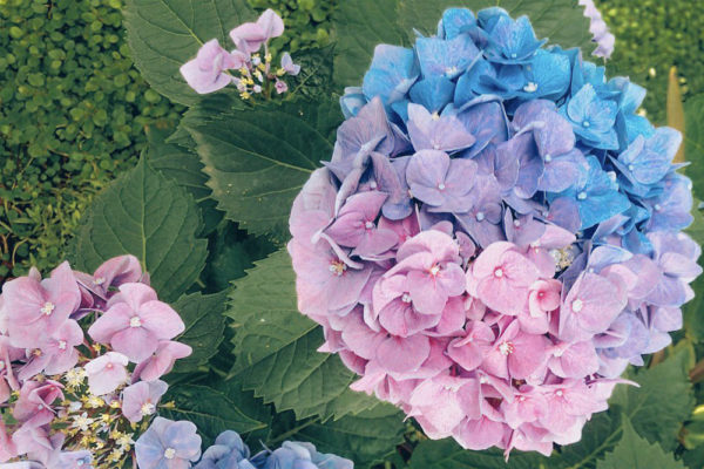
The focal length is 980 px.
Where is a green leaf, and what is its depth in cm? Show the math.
Pixel: (286, 347)
Endpoints: (244, 278), (329, 417)
Size in the image = √((329 - 244)² + (417 - 278)²) = 163 px
Physical size ≈ 8.0 cm
Distance from the camera = focal length × physical size / size in the image = 980 × 8.0 / 163 = 48.1 cm
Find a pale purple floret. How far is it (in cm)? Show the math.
Pixel: (136, 323)
Endpoints: (88, 330), (178, 315)
Size in the image = √((178 - 88)² + (330 - 315)²) = 91 px
Physical size ≈ 4.0 cm
Distance from the camera = focal length × physical size / size in the image = 980 × 4.0 / 91 = 43.1 cm
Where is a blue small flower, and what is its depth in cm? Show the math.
Pixel: (595, 196)
Endpoints: (587, 157), (602, 221)
Size in the image = √((602 - 587)² + (221 - 157)²) = 66 px
Physical size ≈ 2.6 cm
Distance from the camera = focal length × physical size / size in the image = 980 × 2.6 / 66 = 38.6 cm
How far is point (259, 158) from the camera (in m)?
0.49
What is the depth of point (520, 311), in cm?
37.9
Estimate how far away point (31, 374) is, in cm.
41.9
